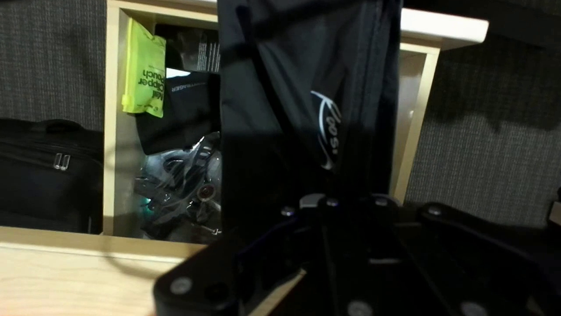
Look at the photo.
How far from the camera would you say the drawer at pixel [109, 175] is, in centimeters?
Its depth is about 34.9 cm.
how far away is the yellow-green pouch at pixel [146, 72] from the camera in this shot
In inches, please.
It's about 14.0 in away.
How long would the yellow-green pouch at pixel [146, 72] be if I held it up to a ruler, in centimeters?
That's around 9.3 cm.
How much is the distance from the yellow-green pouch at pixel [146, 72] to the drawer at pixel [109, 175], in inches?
Around 4.7 in.
